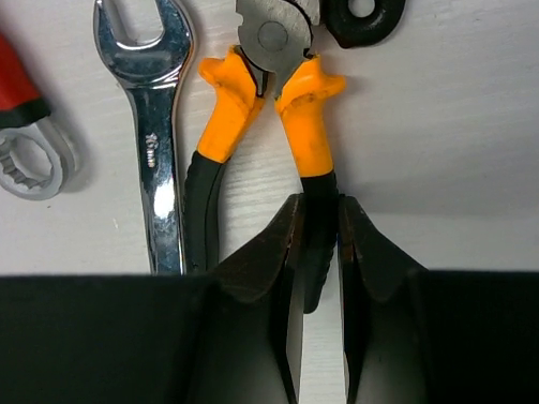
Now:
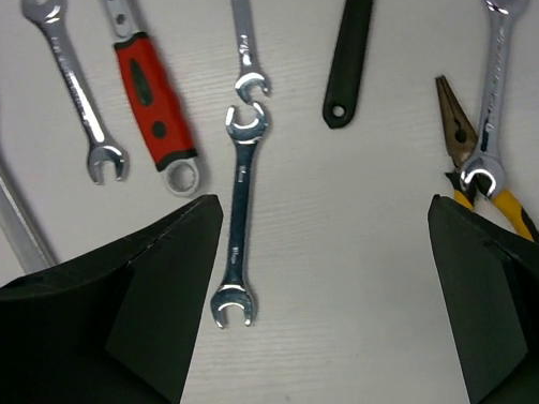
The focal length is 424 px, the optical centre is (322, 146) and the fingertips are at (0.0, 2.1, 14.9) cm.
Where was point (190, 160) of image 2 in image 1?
[31, 128]
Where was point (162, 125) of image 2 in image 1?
out of view
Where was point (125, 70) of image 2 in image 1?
out of view
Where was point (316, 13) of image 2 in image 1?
out of view
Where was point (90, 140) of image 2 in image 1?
out of view
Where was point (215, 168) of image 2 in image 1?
[98, 138]
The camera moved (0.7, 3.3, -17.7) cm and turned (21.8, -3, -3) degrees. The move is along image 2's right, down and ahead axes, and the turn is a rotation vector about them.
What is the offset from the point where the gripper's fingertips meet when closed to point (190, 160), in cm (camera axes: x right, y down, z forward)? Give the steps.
Match in image 1: (31, 128)
Lens distortion: small
With the camera's turn undone = (31, 128) rotated by (-21.8, 3, 3) degrees = (46, 277)
Disparity in x = 46 - 190 = -144 px
Pixels from centre = 46 - 322 = -276 px
Depth = (focal length * move right - pixels from centre * move ahead) / disparity = (424 * 0.7 - (-276) * (-17.7)) / (-144) = (296.8 - 4885.2) / (-144) = -4588.4 / (-144) = 31.9 cm
Right of the camera = (x - centre x) * depth / focal length = (190 - 322) * 31.9 / 424 = -9.9 cm
Down from the camera = (y - centre y) * depth / focal length = (160 - 146) * 31.9 / 424 = 1.1 cm
From the fingertips = (right, down, depth) - fingertips = (-9.9, 1.1, 31.9) - (0.0, 2.1, 14.9) = (-9.9, -1.0, 17.0) cm
Between the fingers? no
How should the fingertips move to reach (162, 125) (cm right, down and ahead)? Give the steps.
Match in image 1: out of view, so can't triangulate
Depth ~ 31.6 cm
Right of the camera = (x - centre x) * depth / focal length = (162 - 322) * 31.6 / 424 = -11.9 cm
Down from the camera = (y - centre y) * depth / focal length = (125 - 146) * 31.6 / 424 = -1.6 cm
From the fingertips = (right, down, depth) - fingertips = (-11.9, -1.6, 31.6) - (0.0, 2.1, 14.9) = (-11.9, -3.7, 16.7) cm
Between the fingers? no
